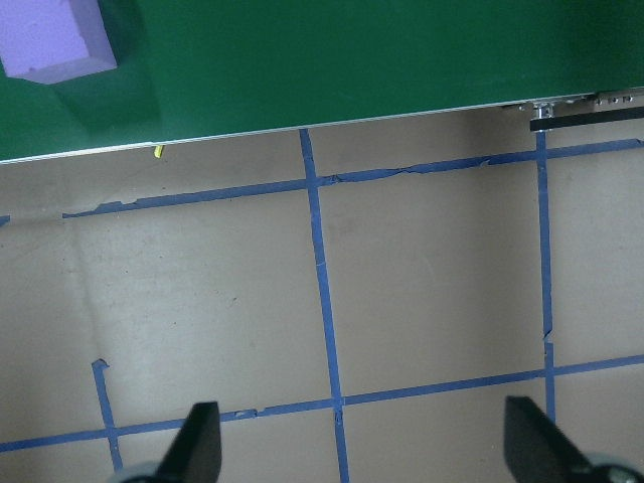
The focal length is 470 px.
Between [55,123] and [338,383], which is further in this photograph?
[338,383]

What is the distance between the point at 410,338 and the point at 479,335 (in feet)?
0.26

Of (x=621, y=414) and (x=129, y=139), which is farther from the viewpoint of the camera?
(x=621, y=414)

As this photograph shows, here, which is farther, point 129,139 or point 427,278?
point 427,278

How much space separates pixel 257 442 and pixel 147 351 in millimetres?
160

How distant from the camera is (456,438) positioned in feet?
1.77

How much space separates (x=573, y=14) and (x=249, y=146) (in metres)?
0.32

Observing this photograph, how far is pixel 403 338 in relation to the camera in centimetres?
51.6

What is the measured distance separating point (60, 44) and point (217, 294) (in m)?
0.27

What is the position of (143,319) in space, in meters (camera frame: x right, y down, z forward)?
(-0.195, 0.084, 0.497)

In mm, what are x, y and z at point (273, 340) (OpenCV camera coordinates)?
(-58, 109, 508)

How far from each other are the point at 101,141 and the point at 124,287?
0.17 metres

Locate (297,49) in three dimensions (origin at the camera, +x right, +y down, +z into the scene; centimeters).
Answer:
(-2.4, -15.8, 38.5)

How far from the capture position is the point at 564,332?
1.724ft

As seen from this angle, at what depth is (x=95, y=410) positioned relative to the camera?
0.51 metres

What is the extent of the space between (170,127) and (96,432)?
355 mm

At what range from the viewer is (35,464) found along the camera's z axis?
51.6cm

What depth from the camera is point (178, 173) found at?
475mm

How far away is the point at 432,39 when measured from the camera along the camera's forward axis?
391 mm

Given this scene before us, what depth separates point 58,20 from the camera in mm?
343

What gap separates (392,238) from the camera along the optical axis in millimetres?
498
